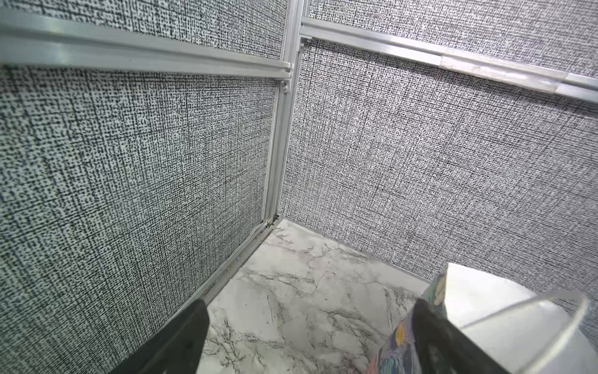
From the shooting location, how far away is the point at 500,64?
0.356 metres

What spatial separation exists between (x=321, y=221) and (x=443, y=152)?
368 mm

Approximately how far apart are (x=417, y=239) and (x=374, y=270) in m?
0.146

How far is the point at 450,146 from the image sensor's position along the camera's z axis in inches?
18.38

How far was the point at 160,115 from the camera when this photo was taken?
0.892 ft

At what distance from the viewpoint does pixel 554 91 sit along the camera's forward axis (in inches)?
13.65

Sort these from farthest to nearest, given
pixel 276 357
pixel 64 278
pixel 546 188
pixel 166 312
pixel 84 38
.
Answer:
pixel 546 188
pixel 166 312
pixel 276 357
pixel 64 278
pixel 84 38

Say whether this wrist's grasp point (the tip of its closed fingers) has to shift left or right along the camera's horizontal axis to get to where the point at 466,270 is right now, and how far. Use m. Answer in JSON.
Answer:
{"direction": "right", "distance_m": 0.166}

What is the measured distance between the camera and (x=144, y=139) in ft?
0.865

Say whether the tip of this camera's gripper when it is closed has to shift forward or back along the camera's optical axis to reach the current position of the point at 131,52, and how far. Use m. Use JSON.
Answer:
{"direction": "forward", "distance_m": 0.108}

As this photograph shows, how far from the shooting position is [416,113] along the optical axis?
0.464 m

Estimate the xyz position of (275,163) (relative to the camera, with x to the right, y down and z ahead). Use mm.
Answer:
(-94, -75, 599)

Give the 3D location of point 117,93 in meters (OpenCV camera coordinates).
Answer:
(-0.205, -0.098, 0.223)

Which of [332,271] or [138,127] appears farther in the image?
[332,271]

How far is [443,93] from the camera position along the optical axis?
433 mm

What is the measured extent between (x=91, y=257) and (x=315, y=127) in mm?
476

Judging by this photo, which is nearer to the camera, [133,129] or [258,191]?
[133,129]

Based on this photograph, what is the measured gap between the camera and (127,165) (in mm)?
255

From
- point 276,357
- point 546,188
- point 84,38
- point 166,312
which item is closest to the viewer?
point 84,38

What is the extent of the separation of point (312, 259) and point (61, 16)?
52.9 centimetres

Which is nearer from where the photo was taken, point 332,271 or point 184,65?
point 184,65

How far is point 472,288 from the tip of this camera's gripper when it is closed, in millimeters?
198

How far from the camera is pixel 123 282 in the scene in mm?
301

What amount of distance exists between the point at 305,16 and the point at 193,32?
0.271 m

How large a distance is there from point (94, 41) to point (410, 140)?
0.525 metres

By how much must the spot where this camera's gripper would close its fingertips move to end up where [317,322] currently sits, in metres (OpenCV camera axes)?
(0.019, 0.194, 0.324)

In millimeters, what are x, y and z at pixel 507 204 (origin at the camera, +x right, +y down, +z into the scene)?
(452, 26, 472)
